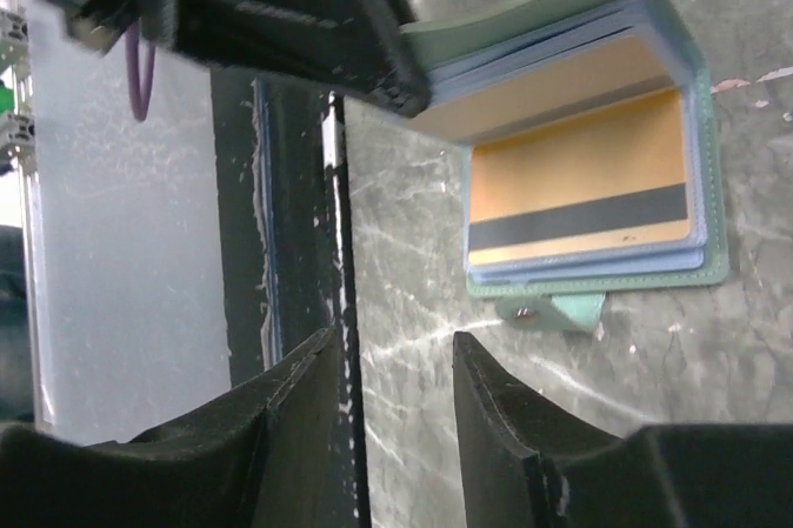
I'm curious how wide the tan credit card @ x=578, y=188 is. 2.0in
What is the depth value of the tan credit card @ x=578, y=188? 7.6in
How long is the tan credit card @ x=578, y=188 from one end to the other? 3.3in
